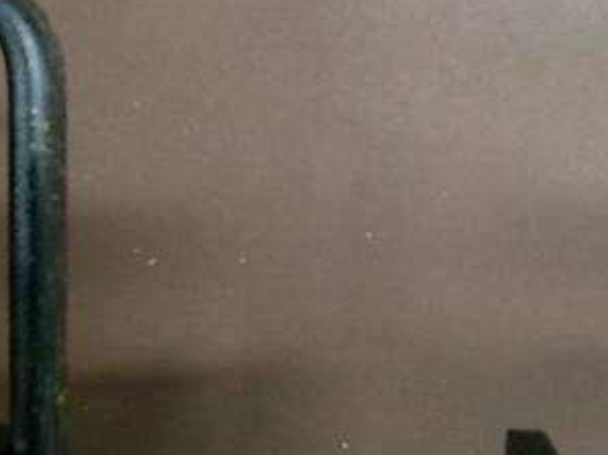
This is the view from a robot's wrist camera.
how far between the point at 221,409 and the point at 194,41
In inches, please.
roughly 5.3 inches
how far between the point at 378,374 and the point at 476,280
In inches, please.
roughly 2.0 inches
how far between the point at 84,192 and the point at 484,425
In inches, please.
roughly 6.8 inches
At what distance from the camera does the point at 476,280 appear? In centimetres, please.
Looks like 29.5 centimetres.
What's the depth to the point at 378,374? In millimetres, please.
The depth is 299 millimetres.
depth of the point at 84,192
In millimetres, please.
Estimated at 283 millimetres.
